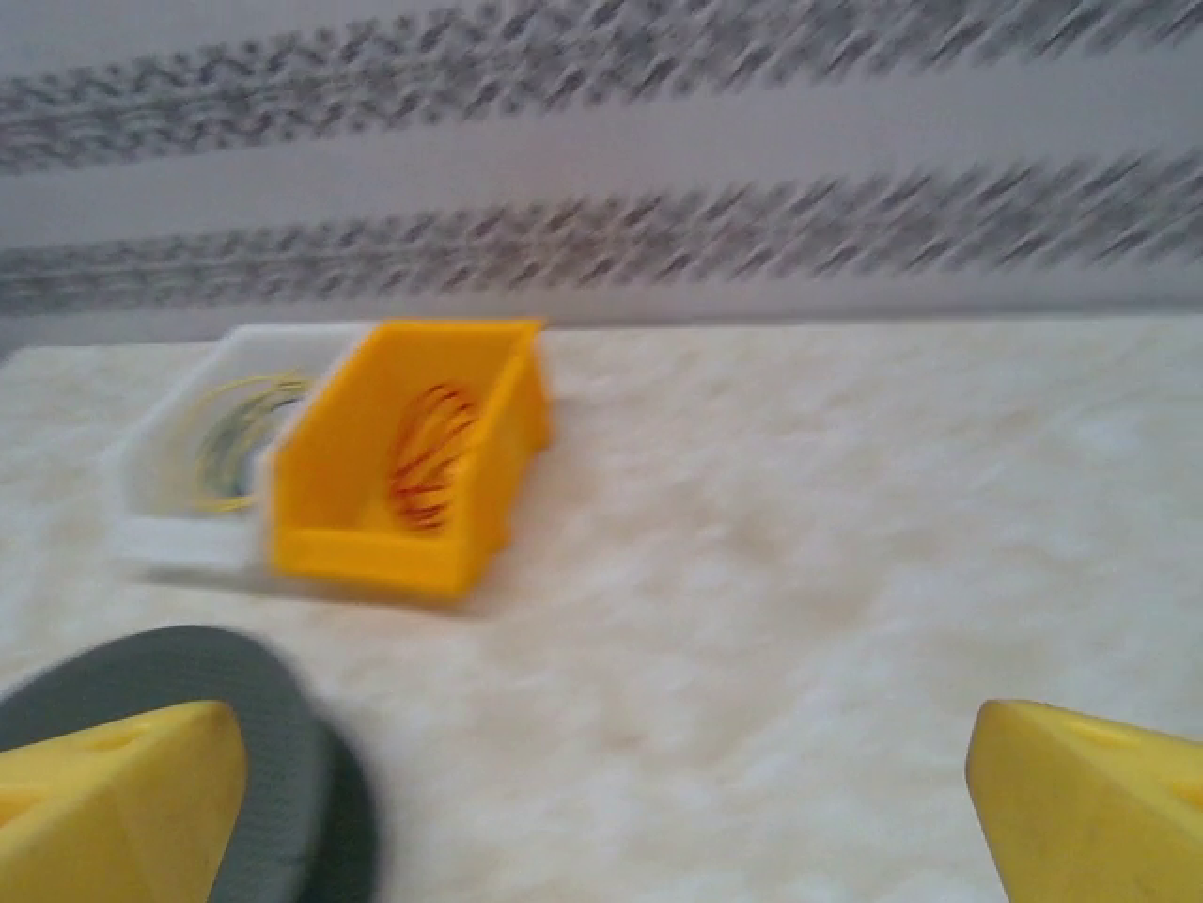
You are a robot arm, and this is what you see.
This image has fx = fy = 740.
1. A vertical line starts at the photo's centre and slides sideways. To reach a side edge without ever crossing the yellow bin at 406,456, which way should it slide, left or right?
Right
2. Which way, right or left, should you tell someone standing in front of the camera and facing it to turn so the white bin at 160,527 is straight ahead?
Right
